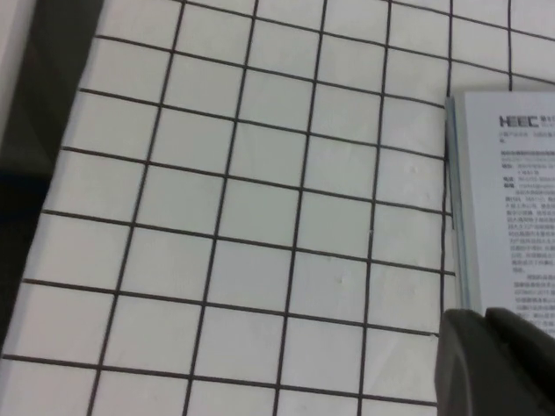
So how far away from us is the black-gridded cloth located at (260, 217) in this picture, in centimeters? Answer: 36.2 cm
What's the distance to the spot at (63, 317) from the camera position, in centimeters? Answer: 31.9 cm
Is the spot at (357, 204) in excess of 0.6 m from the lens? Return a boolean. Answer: false
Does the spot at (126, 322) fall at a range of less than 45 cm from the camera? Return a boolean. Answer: true
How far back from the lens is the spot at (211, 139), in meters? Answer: 0.378 m
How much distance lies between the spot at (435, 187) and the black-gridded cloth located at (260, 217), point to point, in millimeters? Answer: 133 mm
